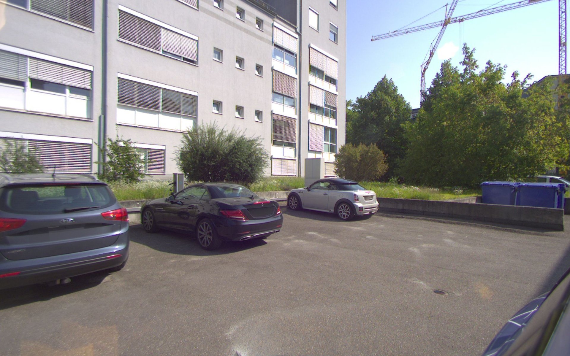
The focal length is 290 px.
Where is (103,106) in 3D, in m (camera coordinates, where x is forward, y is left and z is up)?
(13.14, 7.93, 2.92)

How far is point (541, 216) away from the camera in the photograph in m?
8.20

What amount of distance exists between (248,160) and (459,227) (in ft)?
26.7

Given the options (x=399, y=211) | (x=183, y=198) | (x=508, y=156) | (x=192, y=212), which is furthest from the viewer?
(x=508, y=156)

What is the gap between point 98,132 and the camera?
13.0m

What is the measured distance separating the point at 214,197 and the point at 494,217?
8439mm

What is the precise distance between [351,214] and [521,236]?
14.6ft

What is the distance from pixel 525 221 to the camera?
842cm

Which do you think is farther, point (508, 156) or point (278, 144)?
point (278, 144)

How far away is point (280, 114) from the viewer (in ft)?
71.5

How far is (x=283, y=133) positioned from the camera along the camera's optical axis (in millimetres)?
22009

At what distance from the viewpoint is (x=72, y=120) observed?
484 inches

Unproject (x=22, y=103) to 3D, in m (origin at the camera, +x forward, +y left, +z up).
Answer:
(11.24, 9.88, 2.63)

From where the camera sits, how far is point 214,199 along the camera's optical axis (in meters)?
5.97

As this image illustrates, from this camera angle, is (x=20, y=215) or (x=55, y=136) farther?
(x=55, y=136)

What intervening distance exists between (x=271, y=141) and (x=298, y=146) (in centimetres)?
309

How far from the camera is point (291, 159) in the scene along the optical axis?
22.6 meters

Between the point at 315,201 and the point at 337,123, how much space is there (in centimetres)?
1784

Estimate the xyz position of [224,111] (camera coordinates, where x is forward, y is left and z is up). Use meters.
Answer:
(17.98, 3.46, 3.74)

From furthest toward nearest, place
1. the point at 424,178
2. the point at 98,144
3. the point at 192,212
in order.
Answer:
the point at 424,178
the point at 98,144
the point at 192,212

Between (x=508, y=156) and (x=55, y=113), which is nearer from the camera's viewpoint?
(x=55, y=113)

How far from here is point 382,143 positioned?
114 feet

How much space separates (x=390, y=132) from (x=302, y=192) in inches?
1044
